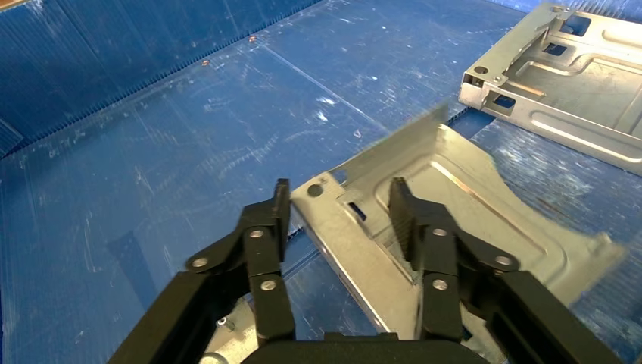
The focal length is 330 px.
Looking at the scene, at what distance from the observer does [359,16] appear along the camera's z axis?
0.292 meters

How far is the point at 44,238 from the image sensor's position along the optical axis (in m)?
0.192

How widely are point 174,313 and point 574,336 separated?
0.317 ft

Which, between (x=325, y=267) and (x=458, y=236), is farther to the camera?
(x=325, y=267)

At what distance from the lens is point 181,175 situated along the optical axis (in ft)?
0.675

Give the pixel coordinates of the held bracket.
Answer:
(455, 227)

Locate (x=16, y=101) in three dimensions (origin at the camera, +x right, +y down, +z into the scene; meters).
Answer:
(-0.211, -0.058, 0.226)

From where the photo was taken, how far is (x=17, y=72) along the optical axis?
0.719 feet

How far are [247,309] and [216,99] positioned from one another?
0.159m

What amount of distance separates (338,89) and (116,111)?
172 millimetres

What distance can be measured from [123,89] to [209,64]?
0.069 metres

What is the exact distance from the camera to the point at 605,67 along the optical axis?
221 mm

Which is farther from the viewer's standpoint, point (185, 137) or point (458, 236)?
point (185, 137)

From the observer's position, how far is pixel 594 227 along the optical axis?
15.4 cm

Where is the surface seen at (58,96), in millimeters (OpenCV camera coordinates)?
(-192, -65, 238)

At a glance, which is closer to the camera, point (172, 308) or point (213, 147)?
point (172, 308)

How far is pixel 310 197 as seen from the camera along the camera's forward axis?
16.3 centimetres

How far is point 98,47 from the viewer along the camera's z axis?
9.29 inches
